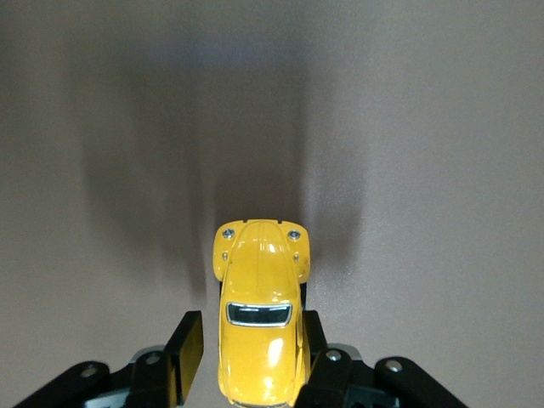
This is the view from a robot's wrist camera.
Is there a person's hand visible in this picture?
No, there is no hand in view.
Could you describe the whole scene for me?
A yellow toy car shaped like a classic Beetle sits near the bottom of the view, between two black gripper fingers. The background is a plain grey surface, with soft dark shadows stretching out above the car.
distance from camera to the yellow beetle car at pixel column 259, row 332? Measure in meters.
0.138
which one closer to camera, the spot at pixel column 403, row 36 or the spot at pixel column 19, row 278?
spot at pixel column 403, row 36
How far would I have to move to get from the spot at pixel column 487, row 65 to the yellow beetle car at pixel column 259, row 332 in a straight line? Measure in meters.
0.161
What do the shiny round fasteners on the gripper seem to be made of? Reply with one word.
Metal
